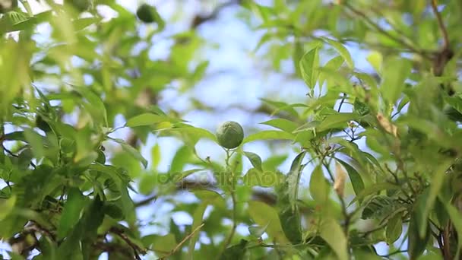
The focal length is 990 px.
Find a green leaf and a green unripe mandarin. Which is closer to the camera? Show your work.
Green leaf: at (434, 191), depth ≈ 112.7 cm
Green unripe mandarin: at (230, 134), depth ≈ 137.2 cm
Compare the depths: 112.7 < 137.2
Answer: green leaf
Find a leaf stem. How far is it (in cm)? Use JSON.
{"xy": [233, 202], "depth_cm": 131.7}
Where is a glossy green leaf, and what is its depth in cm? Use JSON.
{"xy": [295, 178], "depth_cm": 129.5}
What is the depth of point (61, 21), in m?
1.14
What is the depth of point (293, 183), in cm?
128.9
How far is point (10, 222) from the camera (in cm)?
127.2
